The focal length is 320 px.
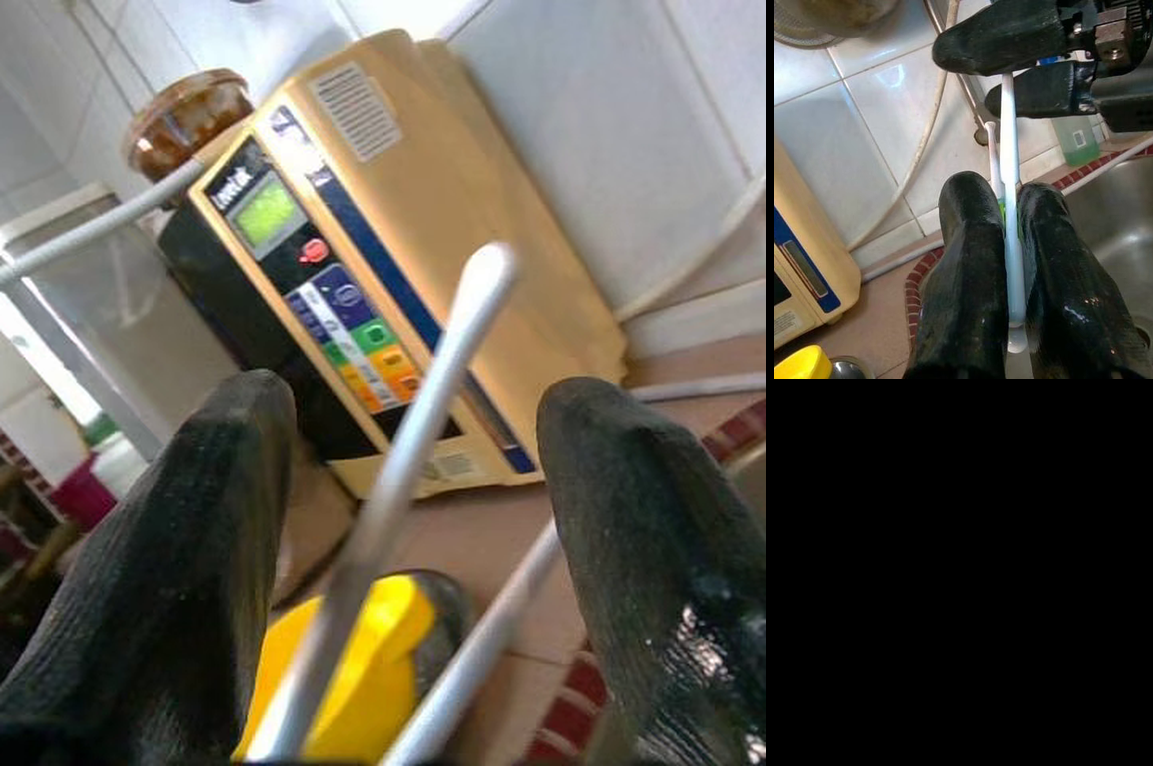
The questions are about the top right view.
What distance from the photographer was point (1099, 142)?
0.582 meters

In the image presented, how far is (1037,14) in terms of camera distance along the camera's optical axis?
0.342ft

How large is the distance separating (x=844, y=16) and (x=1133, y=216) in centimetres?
50.2

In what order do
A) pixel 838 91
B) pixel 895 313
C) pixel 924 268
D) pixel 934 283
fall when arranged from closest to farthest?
pixel 934 283, pixel 895 313, pixel 924 268, pixel 838 91

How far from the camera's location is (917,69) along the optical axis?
49.8 centimetres

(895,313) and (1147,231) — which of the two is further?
(1147,231)

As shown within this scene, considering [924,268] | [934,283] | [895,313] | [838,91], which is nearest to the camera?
[934,283]

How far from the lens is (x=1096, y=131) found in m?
0.580

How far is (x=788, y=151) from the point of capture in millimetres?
467

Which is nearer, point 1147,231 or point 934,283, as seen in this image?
point 934,283

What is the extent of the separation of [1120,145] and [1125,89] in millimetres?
480

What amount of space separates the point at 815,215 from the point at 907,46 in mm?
287

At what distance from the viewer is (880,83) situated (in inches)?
19.22

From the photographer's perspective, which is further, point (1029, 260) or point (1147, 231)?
point (1147, 231)

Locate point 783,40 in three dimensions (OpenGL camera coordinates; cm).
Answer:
(-24.4, 20.3, -44.7)

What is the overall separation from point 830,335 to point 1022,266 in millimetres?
347

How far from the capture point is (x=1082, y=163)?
1.696ft

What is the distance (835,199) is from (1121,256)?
450mm

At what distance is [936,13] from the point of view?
47.1 centimetres

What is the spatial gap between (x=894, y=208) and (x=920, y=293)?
165 millimetres

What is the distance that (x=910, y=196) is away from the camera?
1.674 ft

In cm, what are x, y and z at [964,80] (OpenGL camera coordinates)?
(0.2, 16.7, -48.8)

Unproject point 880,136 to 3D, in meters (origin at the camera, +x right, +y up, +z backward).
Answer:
(-0.126, 0.080, -0.493)
